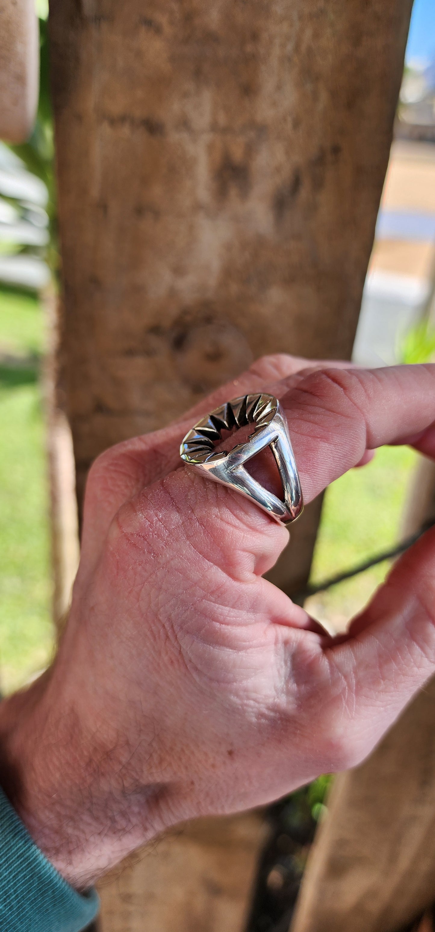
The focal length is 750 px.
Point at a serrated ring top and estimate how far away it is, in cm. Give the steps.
Position in the image: (226, 421)
Edges: (180, 455), (273, 396)
Span in pixels = √((273 − 180)² + (455 − 396)²) = 110 px
Physical span ≈ 2.0 cm
Distance = focal length × physical span ÷ span in pixels = 750 × 2.0 ÷ 110 = 13.6 cm
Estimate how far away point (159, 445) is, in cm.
15.6
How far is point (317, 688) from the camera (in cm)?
14.5
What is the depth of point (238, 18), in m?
0.156
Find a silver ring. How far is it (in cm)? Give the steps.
Position in the image: (245, 451)
Edges: (209, 414), (302, 508)
Span in pixels = √((302 − 209)² + (508 − 414)²) = 132 px
Physical span ≈ 2.3 cm
Distance = focal length × physical span ÷ span in pixels = 750 × 2.3 ÷ 132 = 13.1 cm
